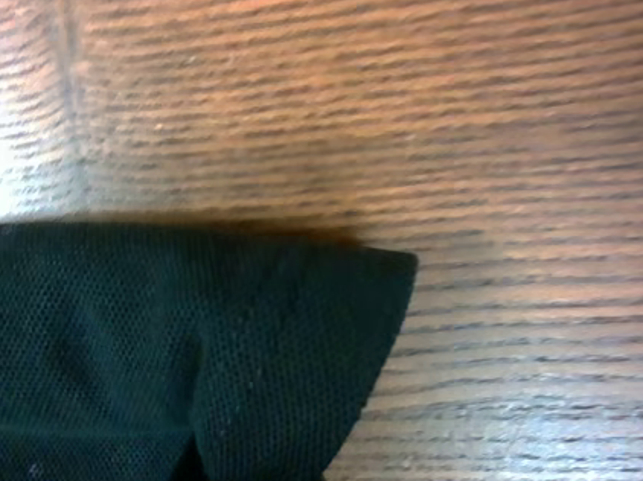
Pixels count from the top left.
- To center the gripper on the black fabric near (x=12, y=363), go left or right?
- left
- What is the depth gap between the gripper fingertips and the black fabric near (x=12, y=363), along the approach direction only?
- about 0.007 meters
